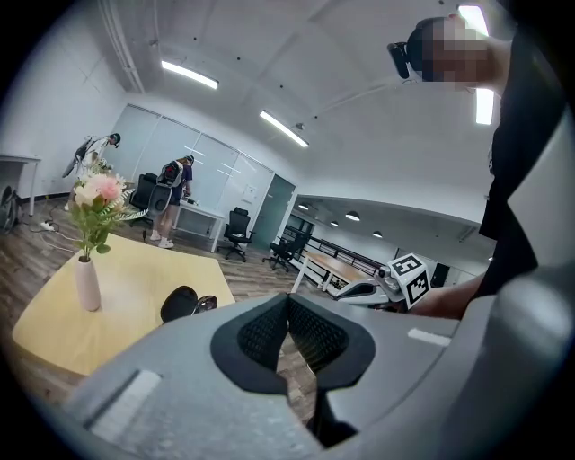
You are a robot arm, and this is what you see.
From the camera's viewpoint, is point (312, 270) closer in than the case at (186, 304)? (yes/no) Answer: no
